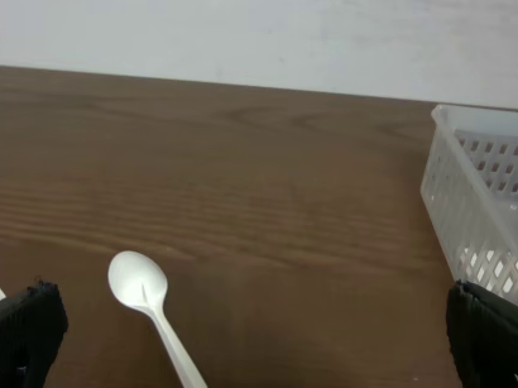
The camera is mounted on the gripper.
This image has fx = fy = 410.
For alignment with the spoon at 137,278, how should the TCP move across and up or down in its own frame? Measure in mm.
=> 80 to the left, 132 down
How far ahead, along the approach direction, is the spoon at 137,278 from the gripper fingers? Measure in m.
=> 0.154
